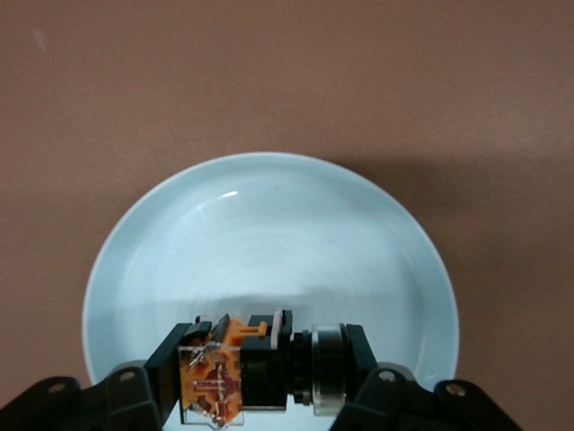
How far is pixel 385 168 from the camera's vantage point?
17.8 cm

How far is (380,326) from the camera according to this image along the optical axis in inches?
7.13

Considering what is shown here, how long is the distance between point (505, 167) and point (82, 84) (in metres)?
0.221

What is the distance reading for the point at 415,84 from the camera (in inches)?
6.79

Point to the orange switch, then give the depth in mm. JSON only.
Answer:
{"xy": [236, 370], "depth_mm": 130}

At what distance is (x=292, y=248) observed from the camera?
17.8 cm

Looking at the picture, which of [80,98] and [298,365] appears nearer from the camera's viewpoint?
[298,365]

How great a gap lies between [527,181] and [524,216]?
0.059 feet

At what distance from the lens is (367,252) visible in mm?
176

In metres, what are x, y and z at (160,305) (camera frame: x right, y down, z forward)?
(-0.069, 0.046, 0.183)

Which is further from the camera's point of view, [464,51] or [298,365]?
[464,51]

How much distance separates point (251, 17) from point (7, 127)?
13.9 cm

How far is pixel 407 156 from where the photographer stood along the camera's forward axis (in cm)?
17.7

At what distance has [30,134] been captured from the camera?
18.0 cm

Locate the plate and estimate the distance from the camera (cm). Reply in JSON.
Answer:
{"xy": [270, 224], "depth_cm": 17.7}

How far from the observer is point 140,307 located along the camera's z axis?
18.2 centimetres

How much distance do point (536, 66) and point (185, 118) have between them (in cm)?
17.7

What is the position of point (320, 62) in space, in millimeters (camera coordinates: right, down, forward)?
(15, -78, 172)

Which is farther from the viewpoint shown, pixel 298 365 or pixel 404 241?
pixel 404 241
